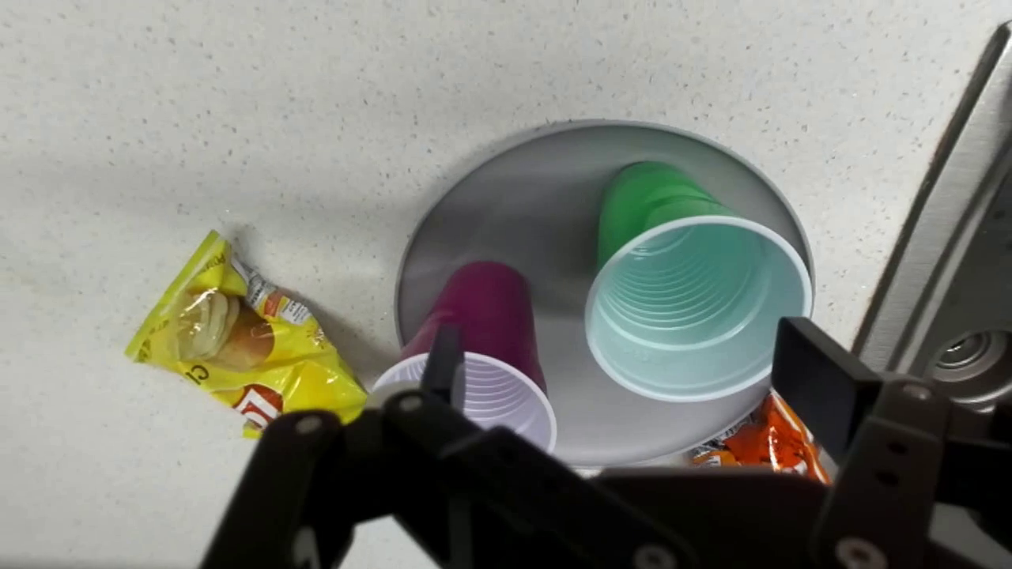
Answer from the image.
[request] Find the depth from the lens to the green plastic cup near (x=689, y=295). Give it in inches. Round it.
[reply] 12 inches
